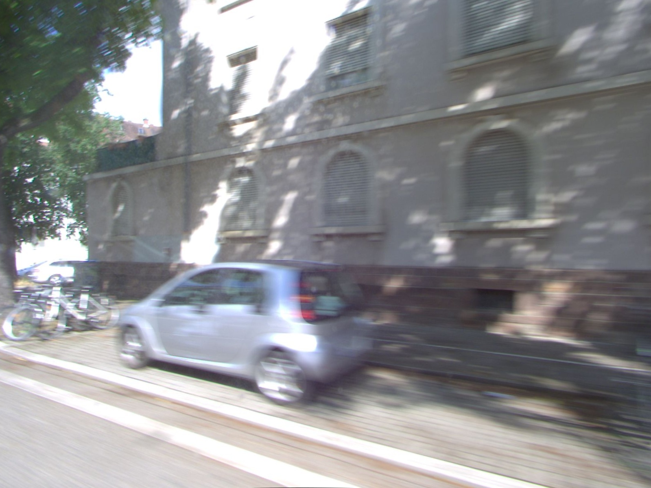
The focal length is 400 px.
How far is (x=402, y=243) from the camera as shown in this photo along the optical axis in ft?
27.6

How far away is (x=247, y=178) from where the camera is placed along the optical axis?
416 inches

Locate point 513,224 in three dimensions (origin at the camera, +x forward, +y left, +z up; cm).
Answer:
(737, -334, 34)

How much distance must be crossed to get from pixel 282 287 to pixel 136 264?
9.91 meters

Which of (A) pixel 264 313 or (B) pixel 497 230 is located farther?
(B) pixel 497 230

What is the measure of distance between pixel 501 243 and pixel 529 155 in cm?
159

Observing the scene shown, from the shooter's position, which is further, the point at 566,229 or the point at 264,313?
the point at 566,229

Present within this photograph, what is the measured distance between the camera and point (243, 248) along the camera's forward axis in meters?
10.5

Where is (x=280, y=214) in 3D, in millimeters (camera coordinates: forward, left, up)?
(9915, 1144, 710)

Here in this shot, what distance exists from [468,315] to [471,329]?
26 centimetres

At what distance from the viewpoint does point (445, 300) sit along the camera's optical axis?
787 cm

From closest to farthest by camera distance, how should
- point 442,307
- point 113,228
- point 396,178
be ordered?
1. point 442,307
2. point 396,178
3. point 113,228

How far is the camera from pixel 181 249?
1156 cm

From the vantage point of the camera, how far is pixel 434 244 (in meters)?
8.08

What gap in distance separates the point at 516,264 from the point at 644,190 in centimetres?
209

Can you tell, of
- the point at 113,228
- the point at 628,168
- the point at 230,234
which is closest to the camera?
the point at 628,168

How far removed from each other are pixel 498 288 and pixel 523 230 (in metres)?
1.08

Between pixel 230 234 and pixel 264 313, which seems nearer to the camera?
pixel 264 313

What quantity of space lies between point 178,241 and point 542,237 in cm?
929

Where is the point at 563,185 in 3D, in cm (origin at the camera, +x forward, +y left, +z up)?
(710, -404, 95)

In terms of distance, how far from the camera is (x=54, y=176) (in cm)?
2168

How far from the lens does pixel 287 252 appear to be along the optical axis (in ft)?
32.0

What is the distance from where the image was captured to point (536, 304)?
7.15m
